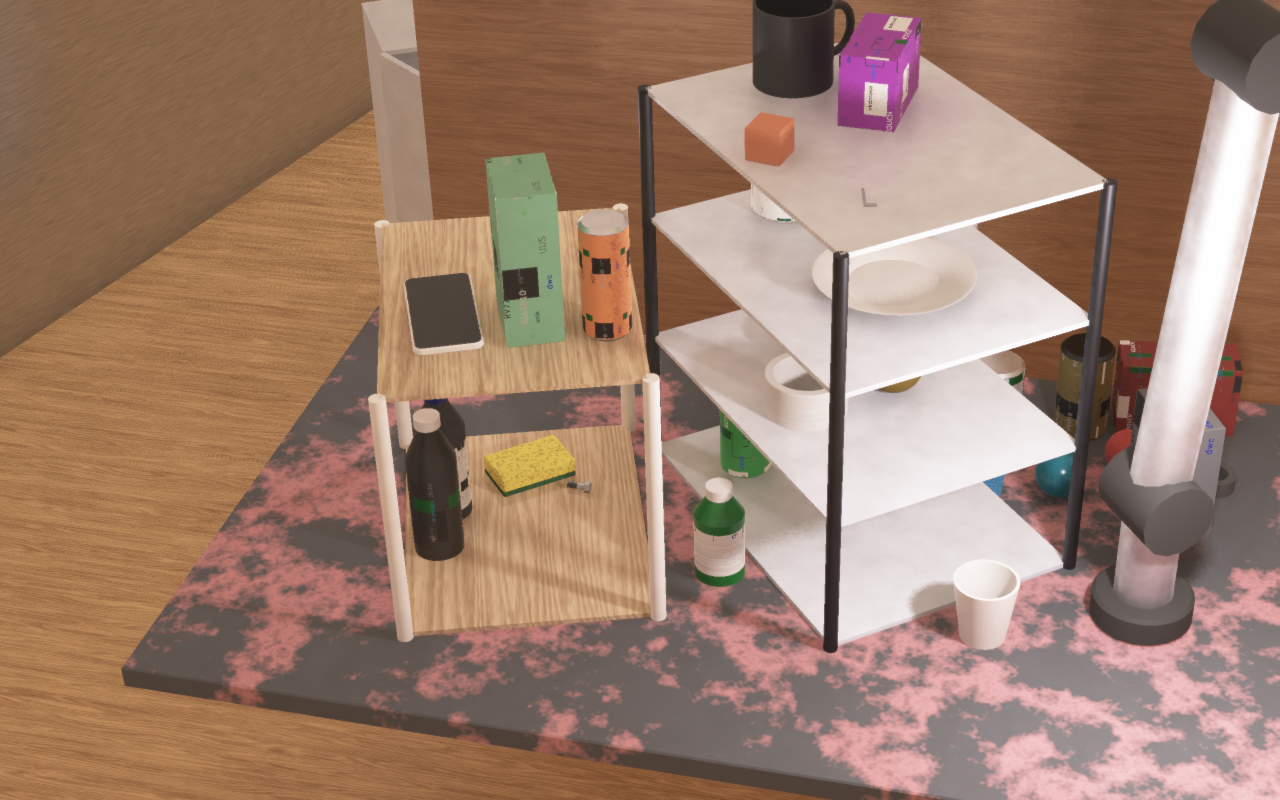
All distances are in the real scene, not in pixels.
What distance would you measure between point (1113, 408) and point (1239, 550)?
0.299 metres

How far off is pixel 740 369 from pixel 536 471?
0.282 meters

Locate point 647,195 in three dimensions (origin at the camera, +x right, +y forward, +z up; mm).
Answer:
(9, 2360, 235)

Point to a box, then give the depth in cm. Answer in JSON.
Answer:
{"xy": [526, 249], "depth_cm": 211.2}

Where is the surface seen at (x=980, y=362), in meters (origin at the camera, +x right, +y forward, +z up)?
(0.397, 2.397, 0.044)

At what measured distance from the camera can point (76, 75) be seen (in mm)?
4283

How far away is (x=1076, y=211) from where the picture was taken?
2.818 metres

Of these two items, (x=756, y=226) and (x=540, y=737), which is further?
(x=756, y=226)

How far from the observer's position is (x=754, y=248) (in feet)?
7.579

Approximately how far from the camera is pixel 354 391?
2.694 metres

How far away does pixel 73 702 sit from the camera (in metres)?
3.383

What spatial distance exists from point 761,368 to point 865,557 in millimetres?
251

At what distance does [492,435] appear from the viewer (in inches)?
101.87

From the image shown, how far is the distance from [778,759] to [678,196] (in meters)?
1.097

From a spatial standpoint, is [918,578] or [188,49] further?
[188,49]

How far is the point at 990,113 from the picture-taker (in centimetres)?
221.3

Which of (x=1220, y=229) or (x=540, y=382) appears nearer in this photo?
(x=1220, y=229)

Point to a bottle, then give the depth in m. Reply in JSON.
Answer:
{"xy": [719, 536], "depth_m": 2.290}

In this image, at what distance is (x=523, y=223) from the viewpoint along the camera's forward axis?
2095mm
